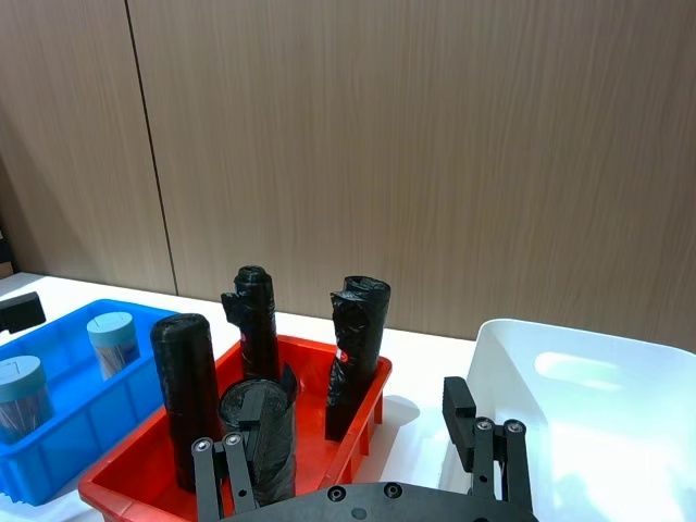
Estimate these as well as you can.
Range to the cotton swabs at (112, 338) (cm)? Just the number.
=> 48.8
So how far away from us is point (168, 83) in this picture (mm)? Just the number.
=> 620
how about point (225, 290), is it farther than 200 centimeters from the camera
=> no
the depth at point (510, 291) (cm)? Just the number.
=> 58.0
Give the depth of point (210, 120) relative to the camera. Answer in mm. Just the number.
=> 621
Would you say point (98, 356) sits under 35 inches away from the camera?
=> yes
